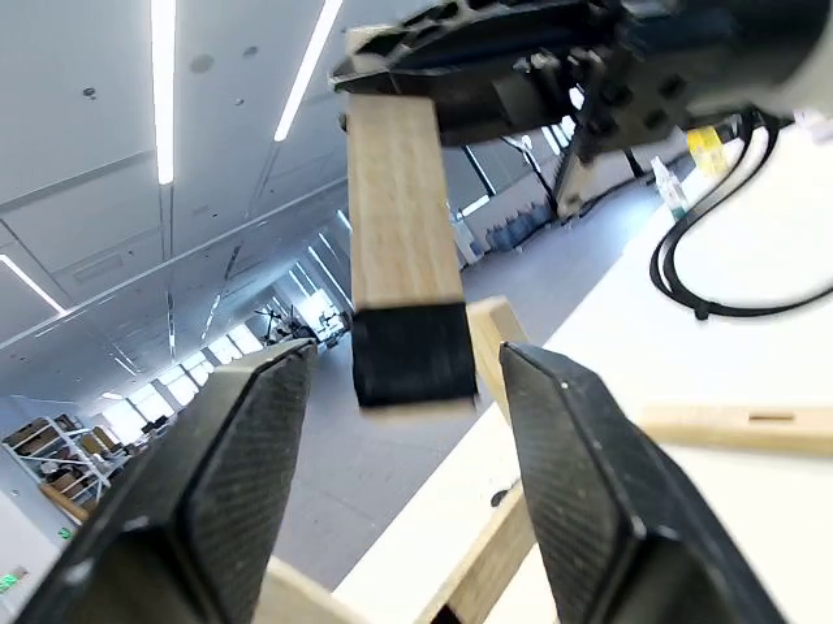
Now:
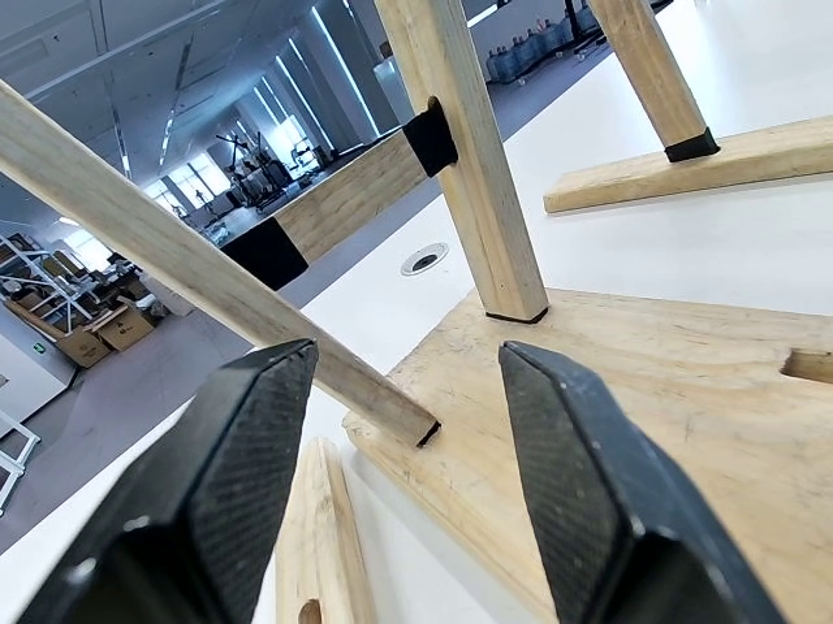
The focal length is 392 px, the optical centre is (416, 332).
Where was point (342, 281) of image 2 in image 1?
[411, 506]
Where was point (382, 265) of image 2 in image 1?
[449, 491]
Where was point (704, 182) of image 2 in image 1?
[756, 447]
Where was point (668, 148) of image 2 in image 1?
hidden
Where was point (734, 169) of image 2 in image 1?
[780, 441]
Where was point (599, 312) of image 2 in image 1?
out of view
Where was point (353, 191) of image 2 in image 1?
[493, 556]
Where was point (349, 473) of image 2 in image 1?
out of view
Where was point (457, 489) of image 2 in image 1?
out of view
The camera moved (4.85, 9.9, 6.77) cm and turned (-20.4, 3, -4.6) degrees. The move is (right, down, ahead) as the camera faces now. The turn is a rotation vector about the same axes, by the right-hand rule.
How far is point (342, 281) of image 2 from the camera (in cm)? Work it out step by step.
In image 1: (411, 506)
Lens distortion: small
With the camera's turn undone = (411, 506) rotated by (20.4, -3, 4.6) degrees = (384, 355)
Parallax in y = 355 - 281 = 74 px
Pixels from centre = 355 - 332 = 23 px
Depth = (focal length · move down - pixels from centre · move ahead) / parallax = (392 · 9.9 - 23 · 6.77) / 74 = (3880.8 - 155.71) / 74 = 3725.09 / 74 = 50.3 cm
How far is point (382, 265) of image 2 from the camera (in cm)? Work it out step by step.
In image 1: (449, 491)
Lens distortion: small
With the camera's turn undone = (449, 491) rotated by (20.4, -3, 4.6) degrees = (420, 345)
Parallax in y = 345 - 265 = 80 px
Pixels from centre = 345 - 332 = 13 px
Depth = (focal length · move down - pixels from centre · move ahead) / parallax = (392 · 9.9 - 13 · 6.77) / 80 = (3880.8 - 88.01) / 80 = 3792.79 / 80 = 47.4 cm
